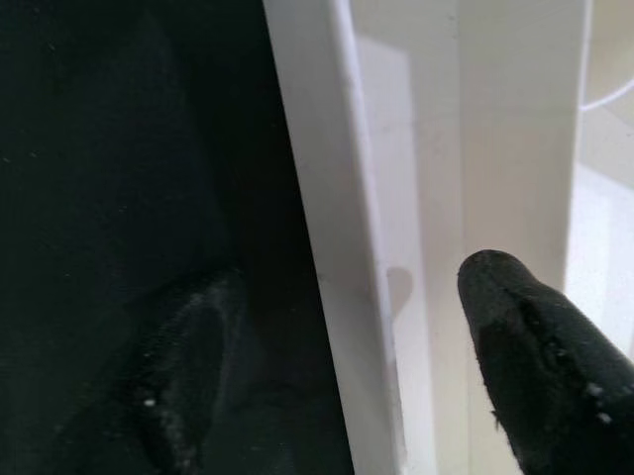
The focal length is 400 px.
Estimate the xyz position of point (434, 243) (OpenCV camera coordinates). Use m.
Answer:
(0.043, 0.004, 0.153)

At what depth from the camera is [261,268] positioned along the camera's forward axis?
4.58 inches

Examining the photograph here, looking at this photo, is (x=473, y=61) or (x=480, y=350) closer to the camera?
(x=480, y=350)

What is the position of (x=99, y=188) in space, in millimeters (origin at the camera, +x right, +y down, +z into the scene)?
(-51, -11, 91)

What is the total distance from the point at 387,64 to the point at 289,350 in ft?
0.309

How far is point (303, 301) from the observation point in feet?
0.404

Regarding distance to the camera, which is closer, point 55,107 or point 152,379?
point 152,379

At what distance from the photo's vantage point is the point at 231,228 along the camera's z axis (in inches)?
4.39

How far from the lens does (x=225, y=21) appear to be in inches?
3.93

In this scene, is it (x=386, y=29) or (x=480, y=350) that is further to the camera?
(x=386, y=29)

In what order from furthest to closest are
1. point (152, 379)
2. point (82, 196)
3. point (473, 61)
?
point (473, 61), point (82, 196), point (152, 379)

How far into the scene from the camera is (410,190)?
142 mm

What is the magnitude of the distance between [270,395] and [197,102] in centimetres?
9.3

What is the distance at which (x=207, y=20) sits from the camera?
9.8 cm

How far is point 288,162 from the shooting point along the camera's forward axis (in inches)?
4.56

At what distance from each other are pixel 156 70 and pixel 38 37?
0.025 m

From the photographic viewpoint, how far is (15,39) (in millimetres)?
87

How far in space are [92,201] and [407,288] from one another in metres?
0.096

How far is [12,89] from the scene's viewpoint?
8.8 cm

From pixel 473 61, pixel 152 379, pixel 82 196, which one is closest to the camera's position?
pixel 152 379

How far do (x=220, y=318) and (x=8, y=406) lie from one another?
2.16 inches

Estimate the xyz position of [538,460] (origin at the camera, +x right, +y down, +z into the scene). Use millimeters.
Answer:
(34, 35, 63)

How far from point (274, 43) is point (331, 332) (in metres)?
0.078
